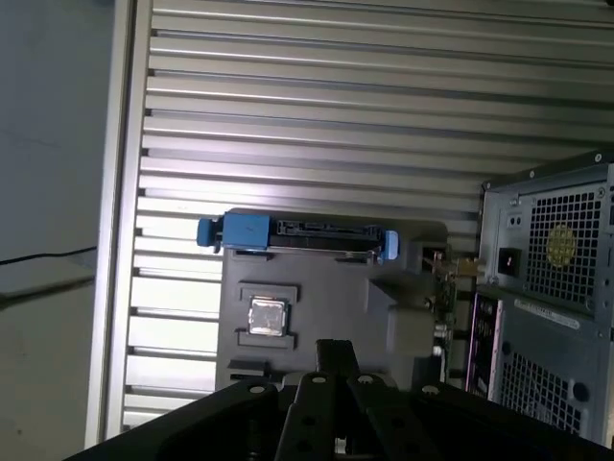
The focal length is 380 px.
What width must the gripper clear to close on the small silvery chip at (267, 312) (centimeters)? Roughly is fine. Somewhere near 3 cm.
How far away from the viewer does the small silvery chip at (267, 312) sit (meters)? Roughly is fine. Its depth is about 0.36 m.
